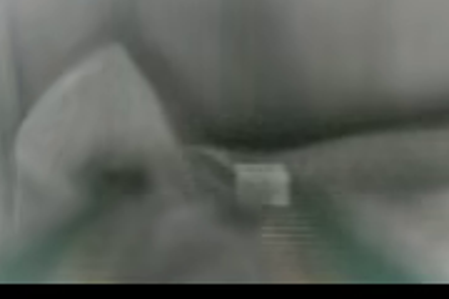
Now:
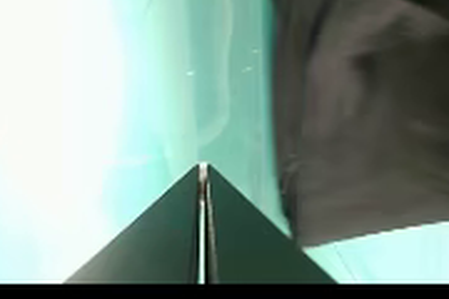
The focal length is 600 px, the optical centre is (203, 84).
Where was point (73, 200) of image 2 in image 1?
out of view
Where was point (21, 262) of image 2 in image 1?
out of view
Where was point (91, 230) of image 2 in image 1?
out of view
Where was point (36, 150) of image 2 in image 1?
out of view
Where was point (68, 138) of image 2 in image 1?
out of view
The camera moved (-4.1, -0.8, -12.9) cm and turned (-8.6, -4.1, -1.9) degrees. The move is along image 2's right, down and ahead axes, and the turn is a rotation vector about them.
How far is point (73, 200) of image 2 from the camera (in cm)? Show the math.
Match in image 1: out of view, so can't triangulate
Depth ~ 36.1 cm
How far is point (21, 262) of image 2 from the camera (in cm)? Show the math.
Match in image 1: out of view, so can't triangulate
Depth ~ 37.3 cm
